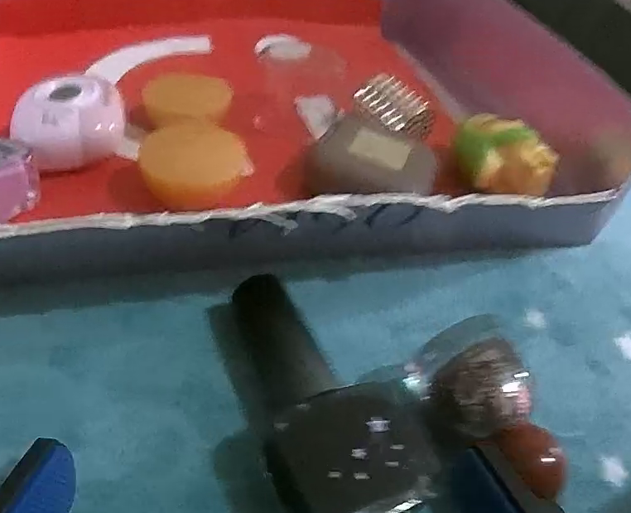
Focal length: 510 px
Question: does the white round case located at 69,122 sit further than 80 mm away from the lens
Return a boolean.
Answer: True

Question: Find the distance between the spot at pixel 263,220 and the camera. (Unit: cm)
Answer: Roughly 13.1 cm.

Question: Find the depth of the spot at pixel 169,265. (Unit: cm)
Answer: Roughly 14.9 cm.

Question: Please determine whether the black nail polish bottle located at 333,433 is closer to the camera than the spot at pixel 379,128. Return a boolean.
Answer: True

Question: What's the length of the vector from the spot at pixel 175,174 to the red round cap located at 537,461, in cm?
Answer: Roughly 13.8 cm.

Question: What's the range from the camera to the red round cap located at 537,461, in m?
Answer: Roughly 0.115 m.

